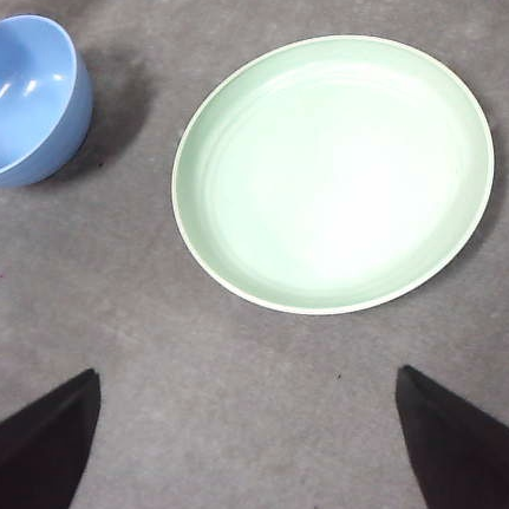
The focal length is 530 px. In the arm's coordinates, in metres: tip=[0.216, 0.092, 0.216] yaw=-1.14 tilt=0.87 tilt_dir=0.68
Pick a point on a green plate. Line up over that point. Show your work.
Green plate: pixel (334, 171)
Going straight down, the gripper lands at: (346, 467)
Offset right in the picture ≈ 0.007 m (as if seen from straight overhead; perspective puts the point's pixel left of the landing spot)
Offset up in the picture ≈ 0.181 m
Picture right, in the arm's axes = (cos(yaw), sin(yaw)) = (cos(-1.14), sin(-1.14)) = (0.418, -0.909)
Picture up, in the arm's axes = (-sin(yaw), cos(yaw)) = (0.909, 0.418)
Move = offset right × picture right + offset up × picture up = 0.007 × (0.418, -0.909) + 0.181 × (0.909, 0.418) = (0.167, 0.069) m
Target = tip + move = (0.216, 0.092) + (0.167, 0.069) = (0.383, 0.161) m
Length of the move = √(0.167² + 0.069²) = 0.181 m
Already lined up (within 0.02 m)? 0.181 ≥ 0.02, so no
